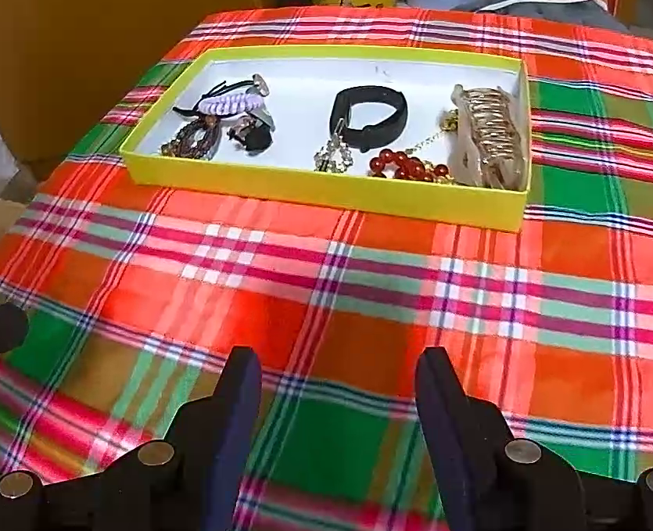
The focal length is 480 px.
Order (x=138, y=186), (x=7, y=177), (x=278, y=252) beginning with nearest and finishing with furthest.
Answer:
(x=278, y=252) < (x=138, y=186) < (x=7, y=177)

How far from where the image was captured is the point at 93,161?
370 mm

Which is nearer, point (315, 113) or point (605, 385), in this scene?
point (605, 385)

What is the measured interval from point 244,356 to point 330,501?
0.383 ft

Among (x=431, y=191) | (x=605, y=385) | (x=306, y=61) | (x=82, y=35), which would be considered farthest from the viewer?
(x=82, y=35)

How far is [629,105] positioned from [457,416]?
0.364 m

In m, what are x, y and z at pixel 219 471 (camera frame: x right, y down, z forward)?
(-0.020, 0.038, 0.081)

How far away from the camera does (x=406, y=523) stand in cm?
18.3

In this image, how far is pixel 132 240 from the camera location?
0.309 meters

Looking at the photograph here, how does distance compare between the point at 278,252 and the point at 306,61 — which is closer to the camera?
the point at 278,252

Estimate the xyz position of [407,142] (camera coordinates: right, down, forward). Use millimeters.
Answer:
(57, -85, 324)

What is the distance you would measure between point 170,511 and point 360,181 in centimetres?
22.4

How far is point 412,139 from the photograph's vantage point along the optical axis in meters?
0.326

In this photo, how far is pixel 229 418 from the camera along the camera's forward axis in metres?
0.093

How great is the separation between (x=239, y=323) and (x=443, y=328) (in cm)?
10.8

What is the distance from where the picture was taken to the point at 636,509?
63mm

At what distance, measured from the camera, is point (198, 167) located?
0.304 meters

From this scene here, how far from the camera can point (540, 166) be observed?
299 mm

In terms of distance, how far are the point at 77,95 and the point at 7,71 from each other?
0.205m

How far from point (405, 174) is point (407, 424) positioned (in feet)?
0.473

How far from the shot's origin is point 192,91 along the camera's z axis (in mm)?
388

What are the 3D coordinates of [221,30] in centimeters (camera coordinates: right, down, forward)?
(-12.2, -26.9, 49.7)
